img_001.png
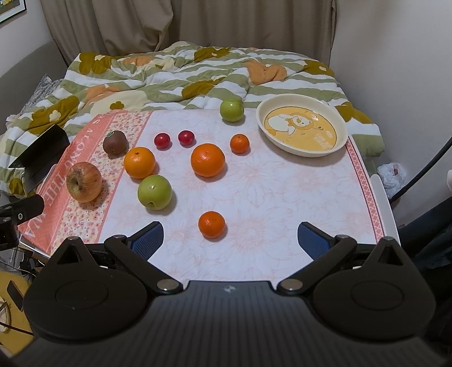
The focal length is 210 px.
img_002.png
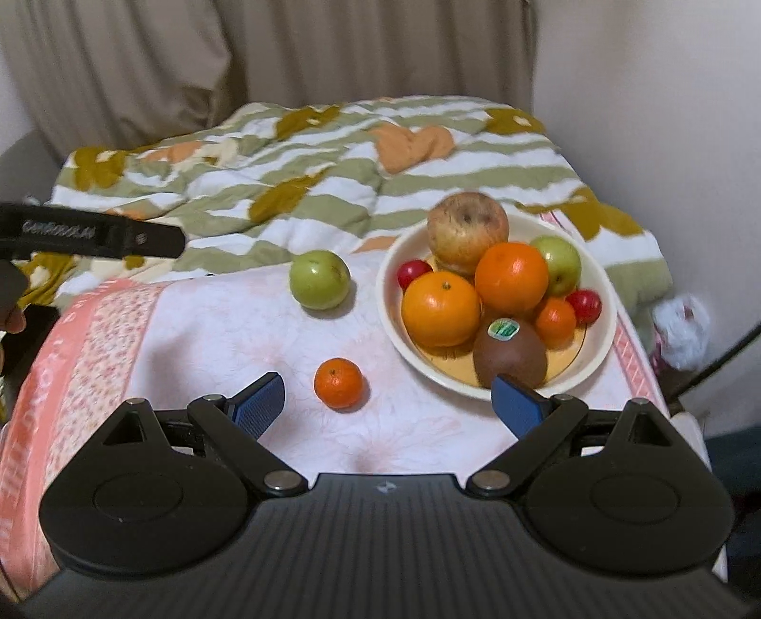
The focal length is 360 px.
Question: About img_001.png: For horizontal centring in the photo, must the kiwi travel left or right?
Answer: right

